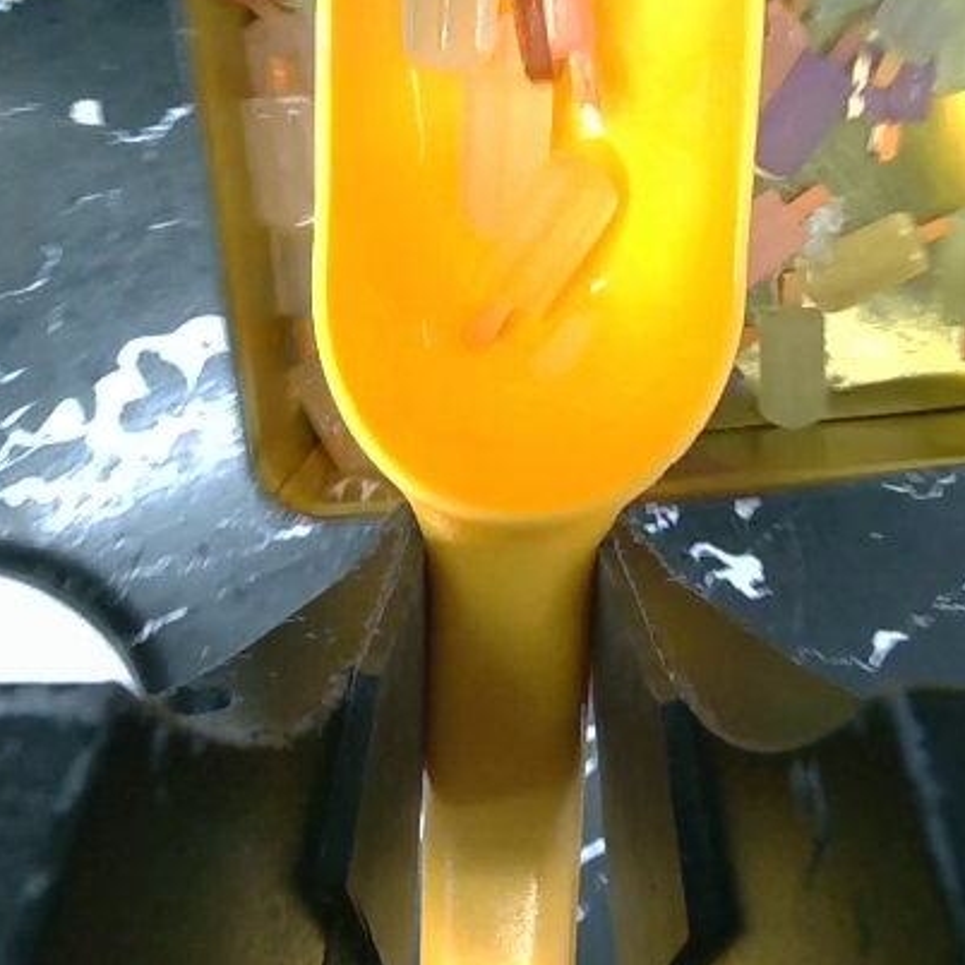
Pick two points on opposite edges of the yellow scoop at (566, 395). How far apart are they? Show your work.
Actual size ≈ 4.8 cm
Edge pixels: (335, 393), (717, 397)
Apparent size = √((717 - 335)² + (397 - 393)²) = 382 px
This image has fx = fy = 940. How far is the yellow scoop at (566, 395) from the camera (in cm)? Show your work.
Distance from the camera = focal length · actual size / apparent size = 940 · 4.8 / 382 = 11.8 cm
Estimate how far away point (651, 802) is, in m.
0.083
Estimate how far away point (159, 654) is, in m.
0.097
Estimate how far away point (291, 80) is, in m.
0.199
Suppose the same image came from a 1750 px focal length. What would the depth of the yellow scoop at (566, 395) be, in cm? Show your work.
Distance from the camera = focal length · actual size / apparent size = 1750 · 4.8 / 382 = 22.0 cm
